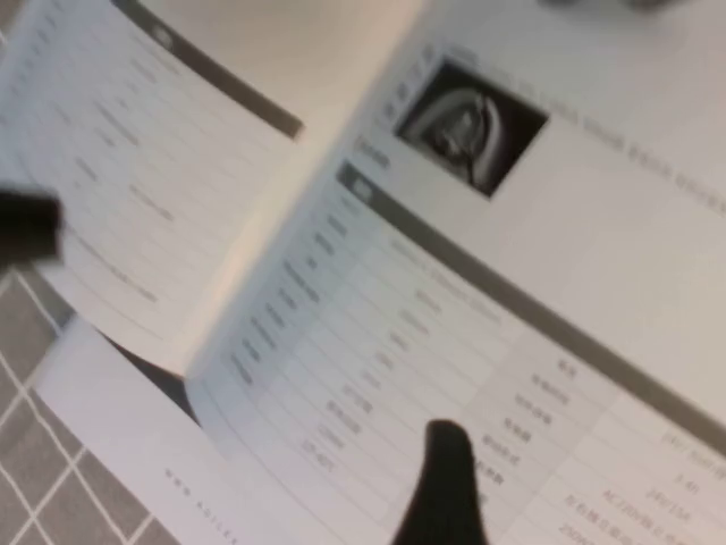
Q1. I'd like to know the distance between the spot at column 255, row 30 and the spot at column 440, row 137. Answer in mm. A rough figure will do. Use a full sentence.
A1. The vector from the spot at column 255, row 30 to the spot at column 440, row 137 has a length of 83 mm.

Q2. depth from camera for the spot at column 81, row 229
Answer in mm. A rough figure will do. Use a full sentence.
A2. The spot at column 81, row 229 lies at roughly 295 mm from the camera.

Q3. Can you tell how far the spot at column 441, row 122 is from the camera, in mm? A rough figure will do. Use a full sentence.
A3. In camera coordinates, the spot at column 441, row 122 has a depth of 234 mm.

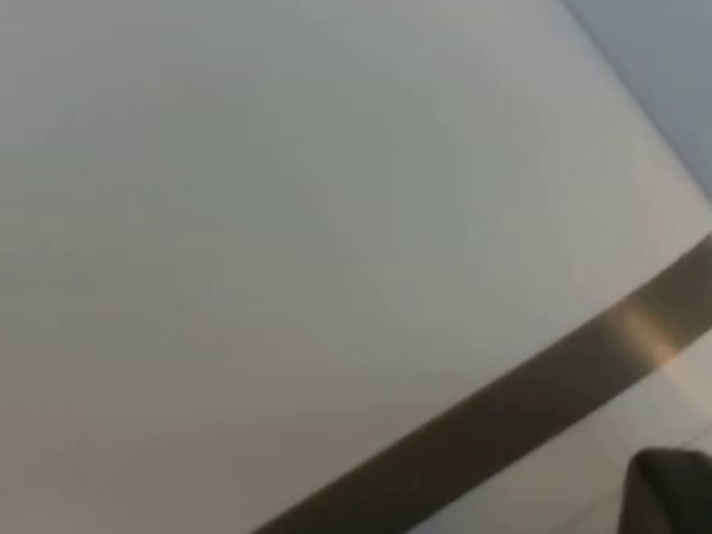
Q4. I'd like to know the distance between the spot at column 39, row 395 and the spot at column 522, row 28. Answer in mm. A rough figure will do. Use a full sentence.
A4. The vector from the spot at column 39, row 395 to the spot at column 522, row 28 has a length of 75 mm.

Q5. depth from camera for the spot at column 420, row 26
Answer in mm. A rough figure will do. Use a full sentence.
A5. The spot at column 420, row 26 lies at roughly 156 mm from the camera.

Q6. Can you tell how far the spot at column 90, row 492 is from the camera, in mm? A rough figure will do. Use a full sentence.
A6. In camera coordinates, the spot at column 90, row 492 has a depth of 135 mm.

